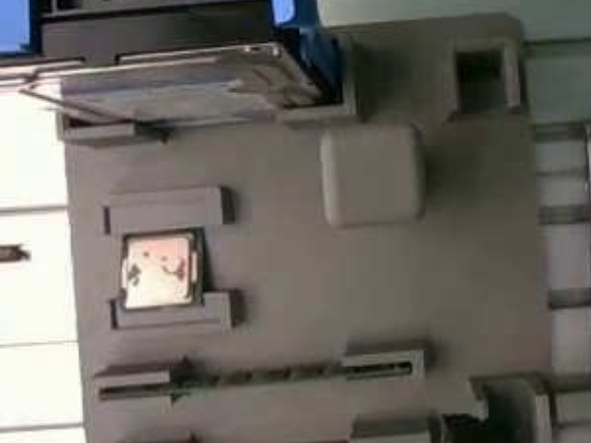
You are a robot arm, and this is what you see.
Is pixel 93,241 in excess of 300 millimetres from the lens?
yes

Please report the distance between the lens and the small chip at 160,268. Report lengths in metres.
It's 0.37 metres away.

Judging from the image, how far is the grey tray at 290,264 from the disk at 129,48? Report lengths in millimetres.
~167 millimetres

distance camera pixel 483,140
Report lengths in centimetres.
Close to 35 centimetres.

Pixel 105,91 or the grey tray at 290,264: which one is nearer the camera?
It looks like pixel 105,91 is nearer.

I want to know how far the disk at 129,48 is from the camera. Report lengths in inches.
Somewhere near 9 inches.

